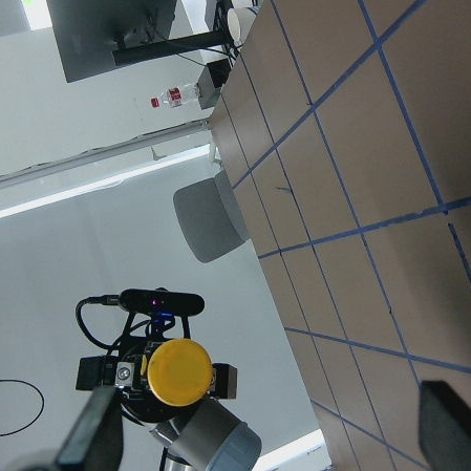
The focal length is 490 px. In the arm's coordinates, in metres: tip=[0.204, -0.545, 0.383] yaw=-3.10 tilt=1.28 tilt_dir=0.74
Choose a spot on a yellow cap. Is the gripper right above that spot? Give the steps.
Yellow cap: at (179, 365)
Going straight down, the gripper lands: right of the picture
Gap right in the picture ≈ -0.086 m
Gap up in the picture ≈ -0.116 m
Picture right, in the arm's axes = (cos(yaw), sin(yaw)) = (cos(-3.10), sin(-3.10)) = (-0.999, -0.042)
Picture up, in the arm's axes = (-sin(yaw), cos(yaw)) = (0.042, -0.999)
Move = gap right * picture right + gap up * picture up = -0.086 * (-0.999, -0.042) + (-0.116) * (0.042, -0.999) = (0.081, 0.119) m
Target = tip + move = (0.204, -0.545) + (0.081, 0.119) = (0.285, -0.426) m
Distance to move = sqrt(0.081^2 + 0.119^2) = 0.144 m
Lined up (within 0.02 m)? 0.144 >= 0.02, so no
